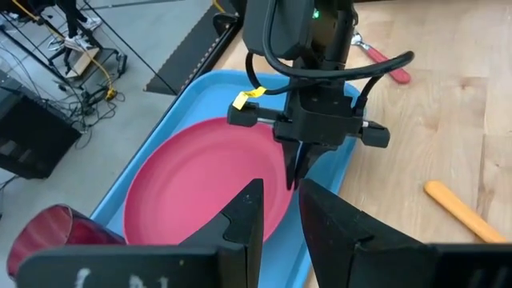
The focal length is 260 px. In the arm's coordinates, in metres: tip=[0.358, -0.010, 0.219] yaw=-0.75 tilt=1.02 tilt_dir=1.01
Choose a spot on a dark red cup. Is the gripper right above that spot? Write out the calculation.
Dark red cup: pixel (59, 227)
Going straight down, the gripper lands at: (327, 282)
Offset right in the picture: about -0.322 m
Offset up in the picture: about 0.064 m
Picture right, in the arm's axes = (cos(yaw), sin(yaw)) = (cos(-0.75), sin(-0.75)) = (0.732, -0.682)
Picture up, in the arm's axes = (-sin(yaw), cos(yaw)) = (0.682, 0.732)
Move = offset right * picture right + offset up * picture up = -0.322 * (0.732, -0.682) + 0.064 * (0.682, 0.732) = (-0.192, 0.266) m
New position = tip + move = (0.358, -0.010) + (-0.192, 0.266) = (0.166, 0.256) m
Distance to move = sqrt((-0.192)^2 + 0.266^2) = 0.328 m
Lined up (within 0.02 m)? 0.328 >= 0.02, so no
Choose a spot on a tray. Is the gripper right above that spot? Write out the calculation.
Tray: pixel (202, 104)
Going straight down, the gripper lands at: (327, 282)
Offset right in the picture: about -0.197 m
Offset up in the picture: about 0.332 m
Picture right, in the arm's axes = (cos(yaw), sin(yaw)) = (cos(-0.75), sin(-0.75)) = (0.732, -0.682)
Picture up, in the arm's axes = (-sin(yaw), cos(yaw)) = (0.682, 0.732)
Move = offset right * picture right + offset up * picture up = -0.197 * (0.732, -0.682) + 0.332 * (0.682, 0.732) = (0.082, 0.377) m
New position = tip + move = (0.358, -0.010) + (0.082, 0.377) = (0.440, 0.367) m
Distance to move = sqrt(0.082^2 + 0.377^2) = 0.386 m
Lined up (within 0.02 m)? 0.386 >= 0.02, so no
